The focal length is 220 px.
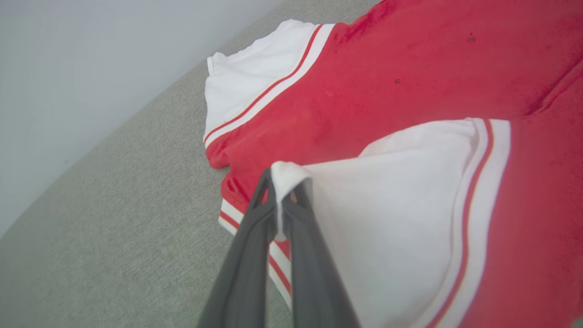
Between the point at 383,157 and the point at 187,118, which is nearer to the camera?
the point at 383,157

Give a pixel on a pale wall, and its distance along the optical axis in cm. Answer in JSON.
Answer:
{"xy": [68, 68], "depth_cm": 34.3}

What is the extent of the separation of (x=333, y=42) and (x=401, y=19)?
0.062m

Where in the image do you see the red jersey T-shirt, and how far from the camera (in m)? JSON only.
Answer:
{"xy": [410, 68], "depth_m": 0.170}

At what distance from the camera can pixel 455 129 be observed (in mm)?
137

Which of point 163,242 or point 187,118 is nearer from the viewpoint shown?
point 163,242

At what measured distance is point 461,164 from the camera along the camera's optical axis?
0.422ft

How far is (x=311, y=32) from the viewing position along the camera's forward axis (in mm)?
216

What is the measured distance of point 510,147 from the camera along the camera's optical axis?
12.5 centimetres

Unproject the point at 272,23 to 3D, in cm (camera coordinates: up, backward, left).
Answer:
(17.1, -28.2, 2.4)

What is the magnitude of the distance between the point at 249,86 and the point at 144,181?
0.139 meters

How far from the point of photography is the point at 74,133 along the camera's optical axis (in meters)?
0.413

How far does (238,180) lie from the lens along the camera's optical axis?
6.70 inches

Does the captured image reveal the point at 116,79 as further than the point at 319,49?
Yes

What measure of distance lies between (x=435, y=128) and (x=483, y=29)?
0.103 m

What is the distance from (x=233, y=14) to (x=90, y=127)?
0.355 metres

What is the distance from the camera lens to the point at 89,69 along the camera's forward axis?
35.9 cm

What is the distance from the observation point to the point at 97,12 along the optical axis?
0.318 meters

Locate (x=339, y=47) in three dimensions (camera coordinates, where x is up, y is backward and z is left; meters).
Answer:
(0.100, -0.200, -0.044)
